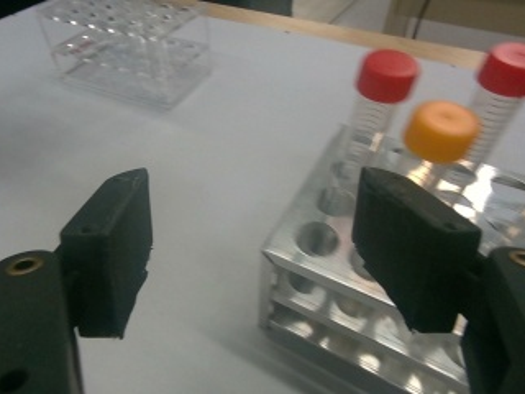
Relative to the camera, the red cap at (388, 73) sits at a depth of 5 inches.
